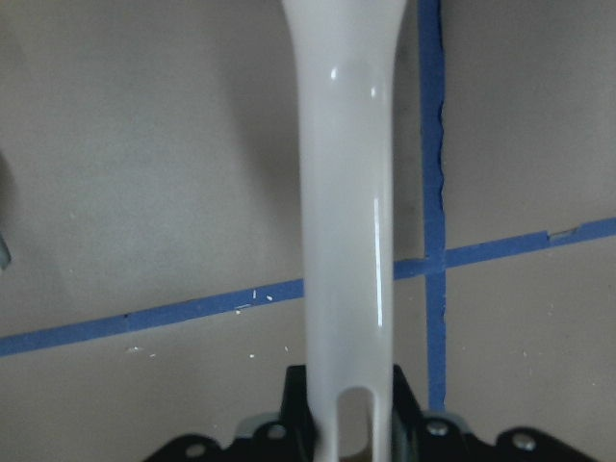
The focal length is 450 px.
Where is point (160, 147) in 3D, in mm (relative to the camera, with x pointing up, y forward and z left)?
(32, 167, 56)

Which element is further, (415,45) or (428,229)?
(428,229)

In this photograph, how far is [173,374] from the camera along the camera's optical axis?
0.213 m

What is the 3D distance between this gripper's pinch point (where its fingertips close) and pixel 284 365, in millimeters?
65

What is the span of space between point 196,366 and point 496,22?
193mm

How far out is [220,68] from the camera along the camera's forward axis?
158mm

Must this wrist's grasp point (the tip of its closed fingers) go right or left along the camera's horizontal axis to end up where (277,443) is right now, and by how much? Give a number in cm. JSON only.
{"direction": "left", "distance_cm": 2.0}

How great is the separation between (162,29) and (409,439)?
0.487 ft

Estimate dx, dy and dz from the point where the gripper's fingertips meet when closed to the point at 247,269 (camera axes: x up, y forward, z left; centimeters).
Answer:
(4.2, 3.4, 3.9)

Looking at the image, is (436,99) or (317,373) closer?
(317,373)

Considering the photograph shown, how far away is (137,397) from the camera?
0.711ft

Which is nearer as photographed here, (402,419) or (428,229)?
(402,419)

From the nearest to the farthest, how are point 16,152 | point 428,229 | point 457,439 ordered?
point 457,439 < point 16,152 < point 428,229

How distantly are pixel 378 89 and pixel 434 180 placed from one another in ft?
0.308

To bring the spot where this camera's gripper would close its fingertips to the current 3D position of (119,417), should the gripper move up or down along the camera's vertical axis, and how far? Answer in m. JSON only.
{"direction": "down", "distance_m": 0.034}

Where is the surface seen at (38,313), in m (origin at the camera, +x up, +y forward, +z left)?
(-0.035, 0.190, 0.116)

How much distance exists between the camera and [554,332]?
0.235 meters

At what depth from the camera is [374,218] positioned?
10.7cm

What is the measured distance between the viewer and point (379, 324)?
0.366ft

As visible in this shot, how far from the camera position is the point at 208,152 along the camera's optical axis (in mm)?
171

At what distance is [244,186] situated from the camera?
0.178 metres

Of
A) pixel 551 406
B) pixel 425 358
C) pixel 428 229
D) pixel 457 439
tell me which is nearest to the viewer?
pixel 457 439

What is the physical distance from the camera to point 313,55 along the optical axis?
0.332 feet

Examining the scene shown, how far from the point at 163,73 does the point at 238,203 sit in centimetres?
5.5

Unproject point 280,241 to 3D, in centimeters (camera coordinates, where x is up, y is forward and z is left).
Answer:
(-0.4, 19.1, 1.2)

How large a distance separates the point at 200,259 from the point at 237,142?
0.173ft

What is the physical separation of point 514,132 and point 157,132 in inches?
5.59
